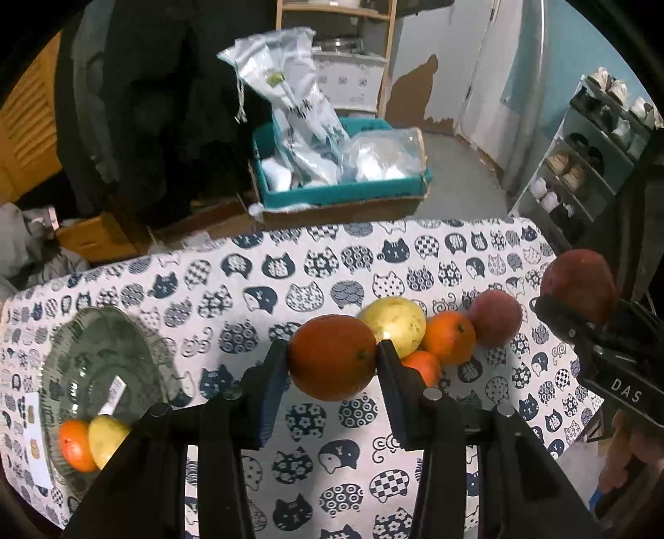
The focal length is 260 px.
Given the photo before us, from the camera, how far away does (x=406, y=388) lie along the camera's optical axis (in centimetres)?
7.8

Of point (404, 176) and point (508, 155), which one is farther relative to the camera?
point (508, 155)

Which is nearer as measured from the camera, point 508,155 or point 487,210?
point 487,210

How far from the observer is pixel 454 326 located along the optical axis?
236mm

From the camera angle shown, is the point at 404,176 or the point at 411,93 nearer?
the point at 404,176

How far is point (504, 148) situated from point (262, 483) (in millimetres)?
1872

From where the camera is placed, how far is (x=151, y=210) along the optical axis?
60.8cm

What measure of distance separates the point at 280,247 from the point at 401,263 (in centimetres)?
15.5

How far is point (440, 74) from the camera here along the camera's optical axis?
109.3 centimetres

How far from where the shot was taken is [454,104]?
128.5cm

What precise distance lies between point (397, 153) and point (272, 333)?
43.0cm

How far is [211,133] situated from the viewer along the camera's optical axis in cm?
42.2

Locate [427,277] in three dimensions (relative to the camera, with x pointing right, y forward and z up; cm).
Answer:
(12.9, 32.1, 0.4)

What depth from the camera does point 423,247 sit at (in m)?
0.333

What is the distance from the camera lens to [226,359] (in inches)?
8.60

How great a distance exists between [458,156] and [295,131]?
1346 mm

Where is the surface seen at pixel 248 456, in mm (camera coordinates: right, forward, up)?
(-71, 174, -153)

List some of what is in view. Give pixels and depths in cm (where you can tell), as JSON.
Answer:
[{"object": "cat-print tablecloth", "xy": [257, 299], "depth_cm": 26.8}, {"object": "shoe rack", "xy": [581, 166]}, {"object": "yellow fruit", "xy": [108, 440]}, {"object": "reddish fruit", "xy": [496, 317], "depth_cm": 23.6}, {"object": "glass plate", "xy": [96, 365]}, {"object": "teal box", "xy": [340, 195], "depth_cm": 44.2}]
